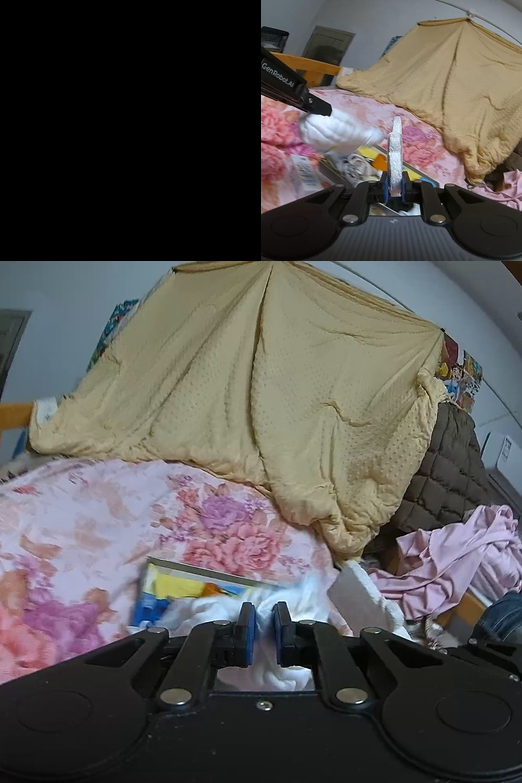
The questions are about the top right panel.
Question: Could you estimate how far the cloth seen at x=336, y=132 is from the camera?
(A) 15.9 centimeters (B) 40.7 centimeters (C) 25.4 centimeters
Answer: (A) 15.9 centimeters

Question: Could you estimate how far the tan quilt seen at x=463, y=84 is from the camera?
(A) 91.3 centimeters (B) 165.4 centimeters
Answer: (A) 91.3 centimeters

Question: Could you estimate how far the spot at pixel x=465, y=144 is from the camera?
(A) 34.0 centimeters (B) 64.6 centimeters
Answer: (B) 64.6 centimeters

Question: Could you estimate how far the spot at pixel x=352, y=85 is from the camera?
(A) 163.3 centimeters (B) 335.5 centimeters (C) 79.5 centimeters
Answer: (C) 79.5 centimeters

